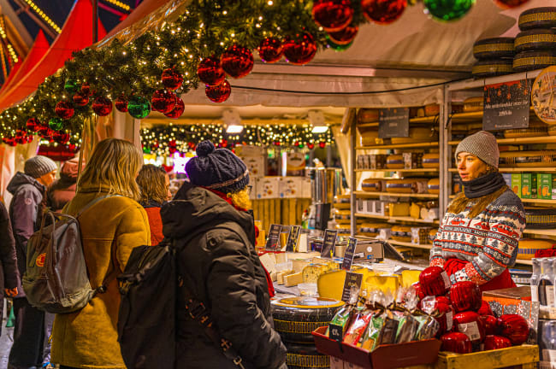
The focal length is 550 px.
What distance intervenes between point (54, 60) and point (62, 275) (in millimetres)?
2963

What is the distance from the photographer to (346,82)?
5633 mm

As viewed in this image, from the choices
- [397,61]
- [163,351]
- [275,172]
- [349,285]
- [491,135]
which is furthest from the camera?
[275,172]

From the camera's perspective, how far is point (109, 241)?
102 inches

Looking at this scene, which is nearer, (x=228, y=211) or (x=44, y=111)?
(x=228, y=211)

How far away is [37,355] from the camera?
446cm

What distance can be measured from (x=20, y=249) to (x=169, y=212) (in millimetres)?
3637

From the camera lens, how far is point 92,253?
2.61m

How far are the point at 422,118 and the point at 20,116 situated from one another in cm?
460

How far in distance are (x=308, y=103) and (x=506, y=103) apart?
6.15 feet

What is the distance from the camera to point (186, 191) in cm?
209

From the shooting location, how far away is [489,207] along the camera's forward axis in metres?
3.00

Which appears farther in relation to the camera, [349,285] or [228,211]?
[349,285]

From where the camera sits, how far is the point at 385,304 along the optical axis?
1.98 meters

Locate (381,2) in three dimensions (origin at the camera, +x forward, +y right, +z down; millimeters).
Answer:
(1414, 265, -469)

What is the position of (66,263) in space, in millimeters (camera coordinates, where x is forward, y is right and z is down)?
(2545, -979, 366)

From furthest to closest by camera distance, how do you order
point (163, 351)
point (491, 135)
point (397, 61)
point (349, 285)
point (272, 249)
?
point (397, 61) → point (272, 249) → point (491, 135) → point (349, 285) → point (163, 351)

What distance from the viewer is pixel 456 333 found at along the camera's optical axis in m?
2.01

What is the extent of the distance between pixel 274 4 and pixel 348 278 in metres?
1.40

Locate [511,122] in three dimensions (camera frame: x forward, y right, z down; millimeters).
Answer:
(5082, 2161, -573)

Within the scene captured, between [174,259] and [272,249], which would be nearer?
[174,259]

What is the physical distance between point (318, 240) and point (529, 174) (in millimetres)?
2114

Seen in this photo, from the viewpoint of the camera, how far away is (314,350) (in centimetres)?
278
